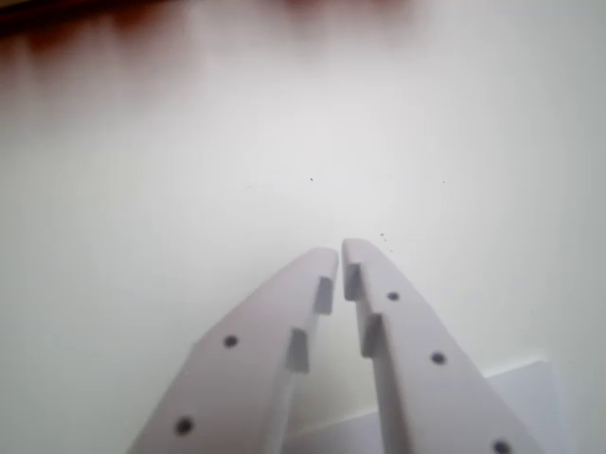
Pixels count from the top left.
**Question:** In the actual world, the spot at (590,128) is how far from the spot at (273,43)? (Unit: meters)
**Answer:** 0.126

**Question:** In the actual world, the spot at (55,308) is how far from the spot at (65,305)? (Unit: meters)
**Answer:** 0.003

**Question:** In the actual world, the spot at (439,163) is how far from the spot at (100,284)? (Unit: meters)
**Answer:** 0.126

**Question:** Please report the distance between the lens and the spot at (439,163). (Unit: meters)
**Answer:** 0.122

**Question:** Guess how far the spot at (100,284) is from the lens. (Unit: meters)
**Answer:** 0.110

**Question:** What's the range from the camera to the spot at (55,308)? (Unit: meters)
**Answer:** 0.108

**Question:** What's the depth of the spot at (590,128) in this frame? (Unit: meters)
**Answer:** 0.126

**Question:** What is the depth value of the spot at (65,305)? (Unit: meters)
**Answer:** 0.109

